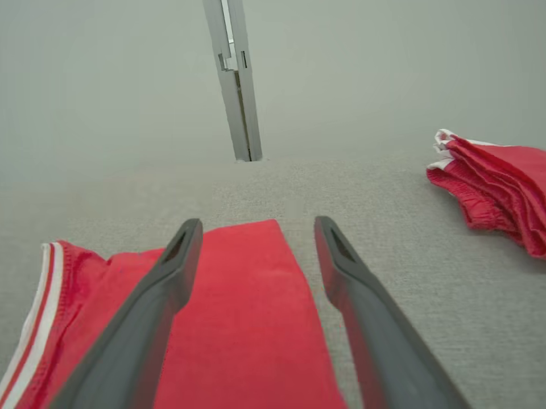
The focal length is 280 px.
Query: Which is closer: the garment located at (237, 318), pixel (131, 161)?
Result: garment located at (237, 318)
